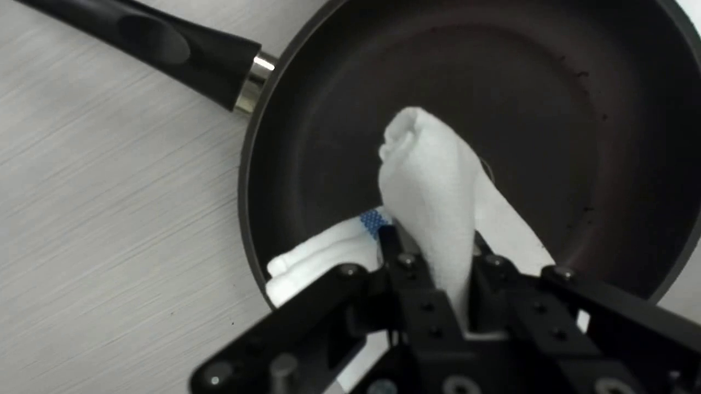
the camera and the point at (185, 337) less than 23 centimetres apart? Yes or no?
No
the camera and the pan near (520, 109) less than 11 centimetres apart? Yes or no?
No
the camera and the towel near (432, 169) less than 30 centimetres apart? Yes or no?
Yes
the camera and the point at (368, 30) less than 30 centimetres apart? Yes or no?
Yes
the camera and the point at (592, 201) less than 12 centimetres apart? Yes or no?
No
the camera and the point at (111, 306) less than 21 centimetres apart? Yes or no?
No
